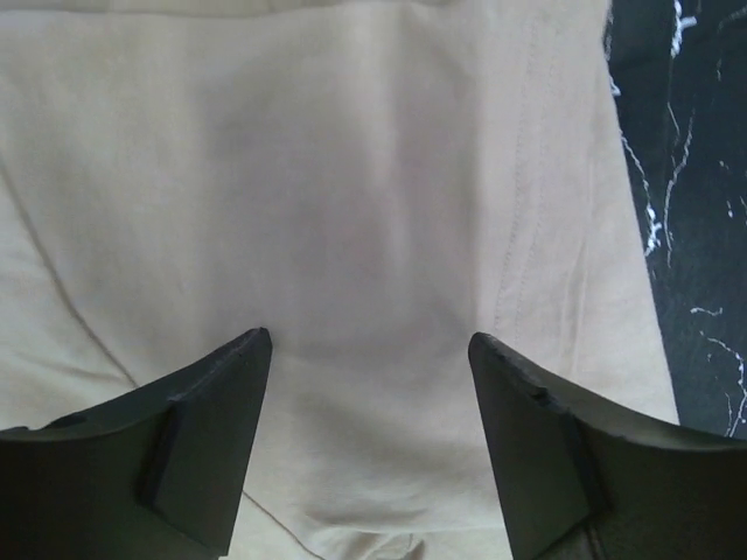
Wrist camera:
How far away along the pointing direction is the tan cloth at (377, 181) from the gripper fingertips? I need it in centimetres. Answer: 4 centimeters
